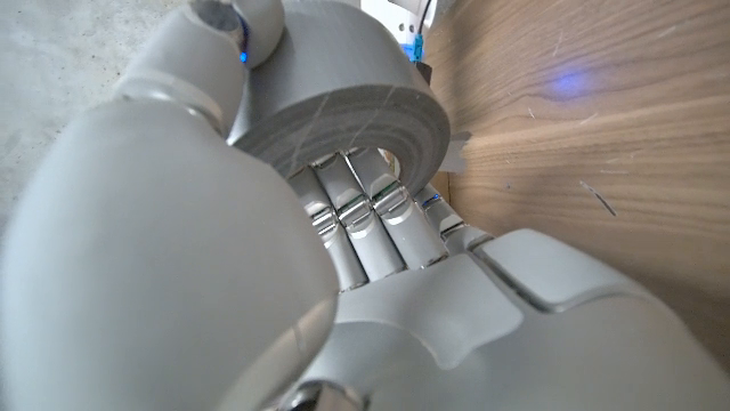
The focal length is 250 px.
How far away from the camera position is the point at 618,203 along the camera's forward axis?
0.622 ft

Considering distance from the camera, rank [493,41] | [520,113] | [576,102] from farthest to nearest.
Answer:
[493,41], [520,113], [576,102]

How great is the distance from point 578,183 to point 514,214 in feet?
0.25

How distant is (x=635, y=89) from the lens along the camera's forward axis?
0.591ft

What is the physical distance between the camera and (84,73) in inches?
23.61

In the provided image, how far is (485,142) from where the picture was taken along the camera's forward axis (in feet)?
1.11

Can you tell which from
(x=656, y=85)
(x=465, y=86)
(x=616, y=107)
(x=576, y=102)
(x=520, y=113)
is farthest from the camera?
(x=465, y=86)

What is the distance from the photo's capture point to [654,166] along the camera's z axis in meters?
0.17

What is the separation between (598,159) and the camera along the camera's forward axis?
20.3 cm

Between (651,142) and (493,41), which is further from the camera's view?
(493,41)

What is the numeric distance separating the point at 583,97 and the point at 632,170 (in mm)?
70

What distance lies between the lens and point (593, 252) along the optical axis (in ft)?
0.68

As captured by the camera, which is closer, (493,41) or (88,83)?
(493,41)

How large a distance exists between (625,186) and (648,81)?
6.6 centimetres

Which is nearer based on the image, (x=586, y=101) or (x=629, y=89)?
(x=629, y=89)

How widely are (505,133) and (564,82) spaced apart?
0.245 feet

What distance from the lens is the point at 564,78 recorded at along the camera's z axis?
231mm

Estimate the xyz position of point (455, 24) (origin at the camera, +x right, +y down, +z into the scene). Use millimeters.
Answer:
(154, -276, 407)

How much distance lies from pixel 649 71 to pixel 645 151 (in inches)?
1.94

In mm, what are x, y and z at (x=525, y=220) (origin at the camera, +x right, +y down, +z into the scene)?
(179, 9, 274)

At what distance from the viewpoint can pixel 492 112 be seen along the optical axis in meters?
0.33

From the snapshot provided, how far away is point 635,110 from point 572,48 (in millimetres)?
80

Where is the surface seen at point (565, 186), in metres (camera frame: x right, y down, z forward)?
(0.187, -0.021, 0.230)
